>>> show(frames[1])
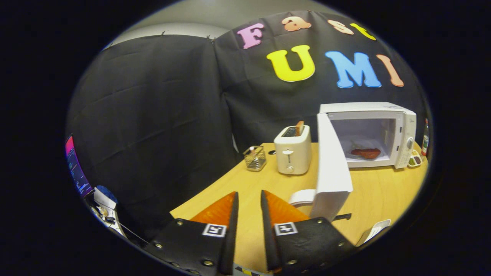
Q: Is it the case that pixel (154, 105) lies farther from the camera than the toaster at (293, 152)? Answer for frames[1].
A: yes
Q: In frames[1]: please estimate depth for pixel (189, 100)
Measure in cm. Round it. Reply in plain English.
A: The range from the camera to pixel (189, 100) is 73 cm.
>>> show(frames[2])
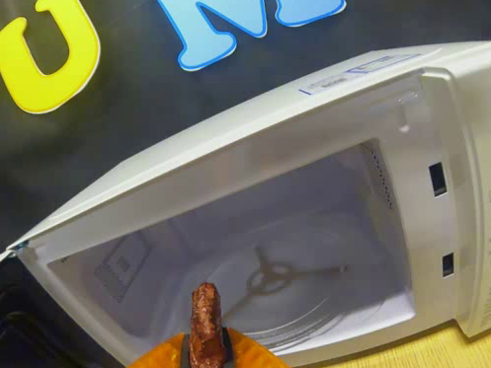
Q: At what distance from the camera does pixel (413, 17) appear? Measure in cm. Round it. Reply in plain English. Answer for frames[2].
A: Looking through the camera, pixel (413, 17) is about 47 cm away.
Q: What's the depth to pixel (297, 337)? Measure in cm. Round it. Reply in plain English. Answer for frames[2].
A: Pixel (297, 337) sits 25 cm from the camera.
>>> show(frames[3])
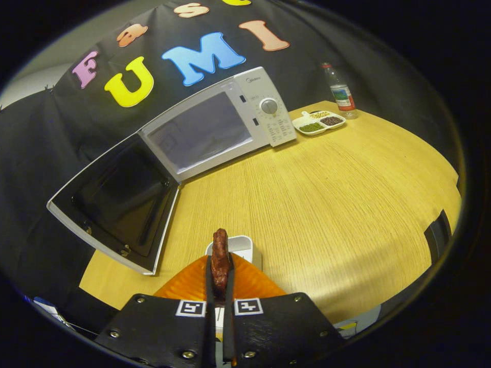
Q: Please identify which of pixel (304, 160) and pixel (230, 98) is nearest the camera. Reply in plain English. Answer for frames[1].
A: Of pixel (304, 160) and pixel (230, 98), nearest the camera position is pixel (304, 160).
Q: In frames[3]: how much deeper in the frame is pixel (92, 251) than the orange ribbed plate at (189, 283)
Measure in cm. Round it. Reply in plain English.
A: Seen from the camera, pixel (92, 251) lies further off than the orange ribbed plate at (189, 283) by about 49 cm.
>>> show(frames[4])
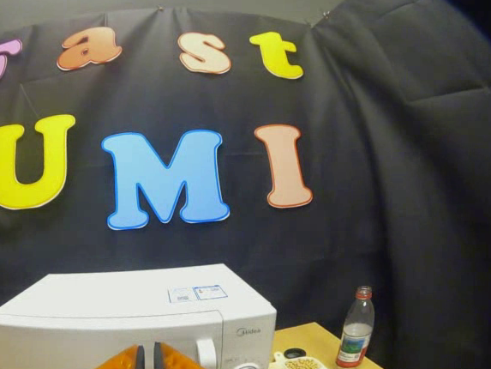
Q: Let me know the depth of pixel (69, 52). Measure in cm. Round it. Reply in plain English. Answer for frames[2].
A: Pixel (69, 52) lies at roughly 54 cm from the camera.
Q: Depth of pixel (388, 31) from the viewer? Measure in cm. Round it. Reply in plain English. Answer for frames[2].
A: The distance between the lens and pixel (388, 31) is 50 cm.
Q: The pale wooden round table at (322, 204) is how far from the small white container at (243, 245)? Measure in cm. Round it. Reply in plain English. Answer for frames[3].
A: Straight-line distance, the small white container at (243, 245) to the pale wooden round table at (322, 204): 14 cm.
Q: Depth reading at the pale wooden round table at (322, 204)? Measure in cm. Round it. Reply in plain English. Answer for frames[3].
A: As far as I can tell, the pale wooden round table at (322, 204) is 24 cm from the camera.
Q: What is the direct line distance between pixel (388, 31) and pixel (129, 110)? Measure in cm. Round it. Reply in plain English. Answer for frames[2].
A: The direct distance between pixel (388, 31) and pixel (129, 110) works out to 52 cm.
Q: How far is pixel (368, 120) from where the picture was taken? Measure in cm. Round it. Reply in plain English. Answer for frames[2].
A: Pixel (368, 120) lies at roughly 14 cm from the camera.
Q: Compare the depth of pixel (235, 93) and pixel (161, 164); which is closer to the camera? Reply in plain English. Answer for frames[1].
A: From the camera's viewpoint, the closer of pixel (235, 93) and pixel (161, 164) is pixel (161, 164).
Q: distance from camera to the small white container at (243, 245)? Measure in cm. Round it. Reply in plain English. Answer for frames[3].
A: The small white container at (243, 245) appears at a camera distance of 22 cm.
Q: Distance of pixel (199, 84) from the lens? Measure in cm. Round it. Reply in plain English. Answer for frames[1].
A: Pixel (199, 84) appears at a camera distance of 76 cm.
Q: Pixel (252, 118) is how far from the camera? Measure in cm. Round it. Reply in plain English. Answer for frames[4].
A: The range from the camera to pixel (252, 118) is 86 cm.
